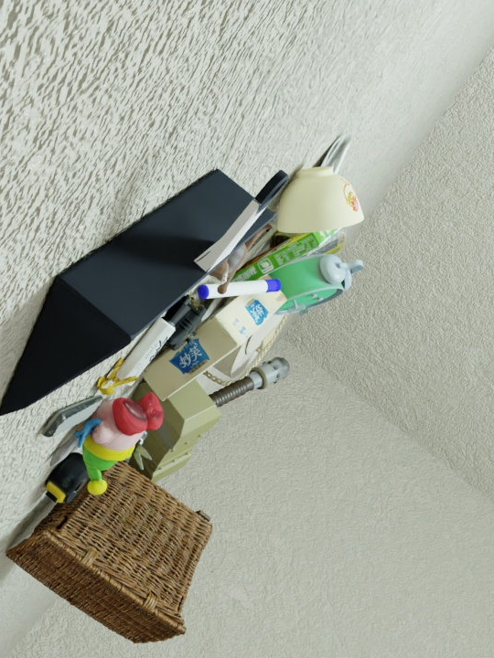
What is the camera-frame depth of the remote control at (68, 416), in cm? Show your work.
Edge pixels: (40, 433), (103, 396)
True size parallel to the image plane: about 8.0 cm
Apparent size = sqrt((103 - 40)^2 + (433 - 396)^2) = 73 px
Focal length: about 840 px
Depth = focal length * true size / apparent size = 840 * 8.0 / 73 = 92.1 cm
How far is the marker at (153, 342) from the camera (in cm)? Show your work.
Edge pixels: (189, 296), (121, 379)
True size parallel to the image plane: about 12.6 cm
Apparent size = sqrt((189 - 121)^2 + (379 - 296)^2) = 107 px
Depth = focal length * true size / apparent size = 840 * 12.6 / 107 = 98.9 cm
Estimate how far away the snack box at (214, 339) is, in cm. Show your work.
Edge pixels: (158, 398), (286, 297)
True size parallel to the image plane: about 23.2 cm
Apparent size = sqrt((286 - 158)^2 + (398 - 297)^2) = 163 px
Depth = focal length * true size / apparent size = 840 * 23.2 / 163 = 119.6 cm
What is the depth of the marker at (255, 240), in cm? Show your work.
Edge pixels: (271, 210), (237, 270)
True size parallel to the image plane: about 9.8 cm
Apparent size = sqrt((271 - 237)^2 + (270 - 210)^2) = 69 px
Depth = focal length * true size / apparent size = 840 * 9.8 / 69 = 119.3 cm
